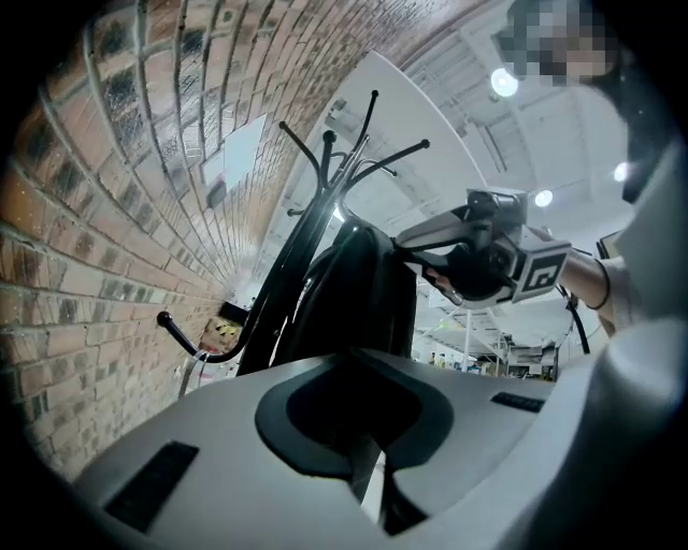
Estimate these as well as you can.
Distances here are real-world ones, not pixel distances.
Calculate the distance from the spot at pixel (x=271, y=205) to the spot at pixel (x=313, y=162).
about 1.65 m

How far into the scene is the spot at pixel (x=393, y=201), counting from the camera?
about 1.94 m

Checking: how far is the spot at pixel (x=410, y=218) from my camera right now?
about 2.11 m

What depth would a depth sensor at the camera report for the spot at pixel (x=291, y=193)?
about 2.35 m

